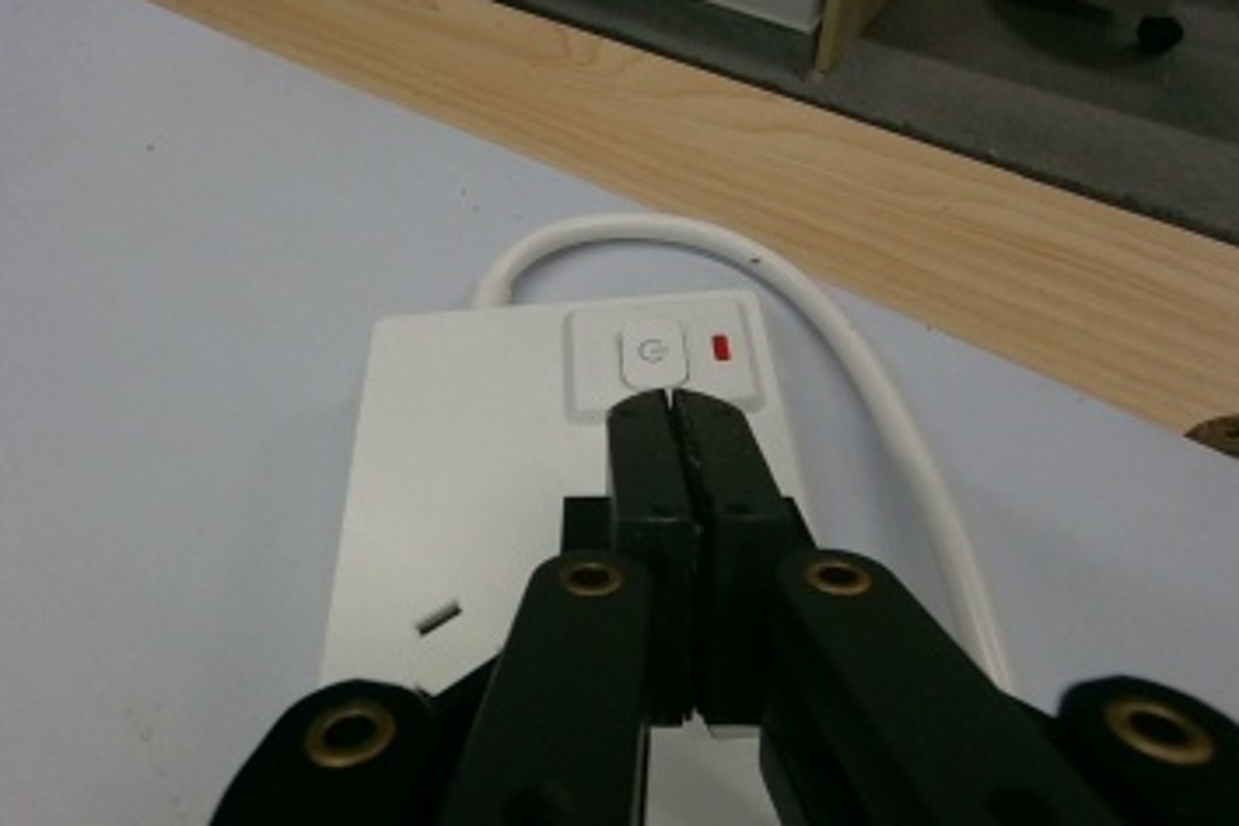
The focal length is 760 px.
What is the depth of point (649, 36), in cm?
142.6
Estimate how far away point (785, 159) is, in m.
0.260
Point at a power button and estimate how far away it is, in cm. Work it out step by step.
Location: (652, 358)
Endpoints: (624, 353), (684, 353)
Apparent size = 684 - 624 = 60 px
Physical size ≈ 1.2 cm
Distance from the camera = focal length * physical size / apparent size = 760 * 1.2 / 60 = 15.2 cm
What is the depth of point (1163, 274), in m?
0.222
